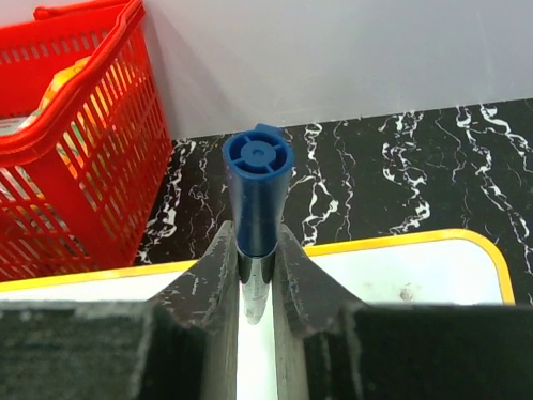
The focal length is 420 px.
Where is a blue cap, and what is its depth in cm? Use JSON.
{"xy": [257, 155], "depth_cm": 7.8}
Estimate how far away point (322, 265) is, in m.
0.231
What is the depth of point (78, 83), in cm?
37.3
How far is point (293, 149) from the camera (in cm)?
63.1
